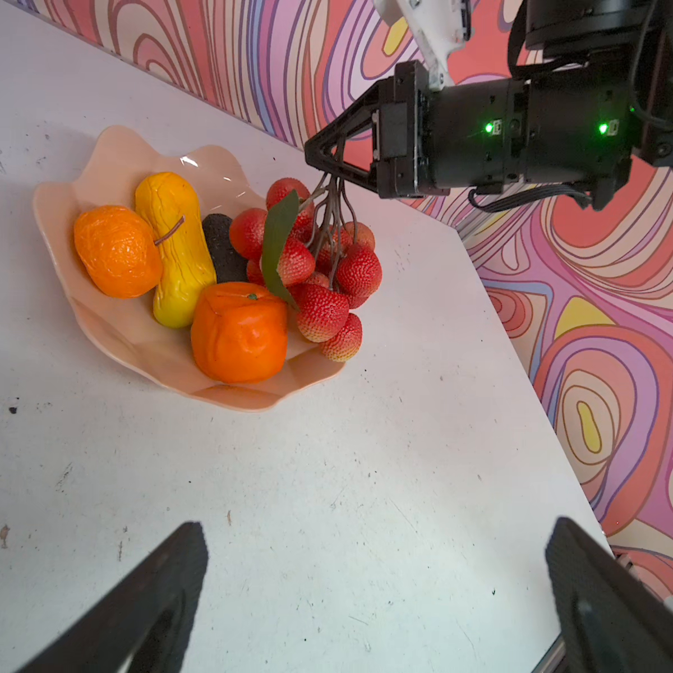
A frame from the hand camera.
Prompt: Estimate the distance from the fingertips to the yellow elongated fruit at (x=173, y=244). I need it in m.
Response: 0.275

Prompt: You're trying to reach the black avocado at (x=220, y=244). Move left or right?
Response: left

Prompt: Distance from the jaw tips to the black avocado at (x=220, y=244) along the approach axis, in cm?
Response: 27.4

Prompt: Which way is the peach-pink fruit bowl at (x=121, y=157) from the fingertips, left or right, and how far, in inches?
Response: left by 7.8

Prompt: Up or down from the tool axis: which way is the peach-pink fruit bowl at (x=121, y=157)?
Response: up

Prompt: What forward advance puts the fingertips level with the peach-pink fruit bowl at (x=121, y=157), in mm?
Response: 271

